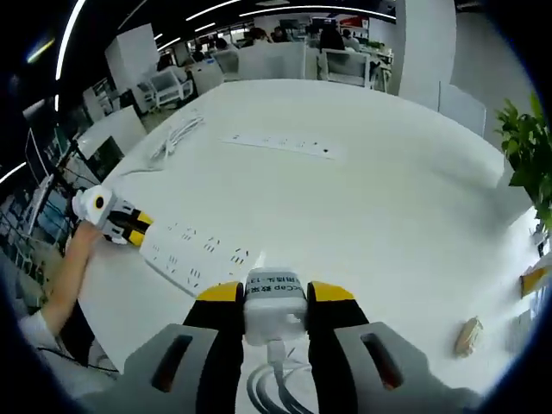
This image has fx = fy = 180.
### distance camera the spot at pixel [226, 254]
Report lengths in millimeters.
229mm

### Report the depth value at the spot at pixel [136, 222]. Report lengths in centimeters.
27.3cm

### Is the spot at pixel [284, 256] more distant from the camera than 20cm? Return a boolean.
true

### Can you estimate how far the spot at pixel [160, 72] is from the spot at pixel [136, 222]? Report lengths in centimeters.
291.2cm

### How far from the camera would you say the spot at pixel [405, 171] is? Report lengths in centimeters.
31.9cm

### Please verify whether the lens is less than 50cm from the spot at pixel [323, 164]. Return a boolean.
true

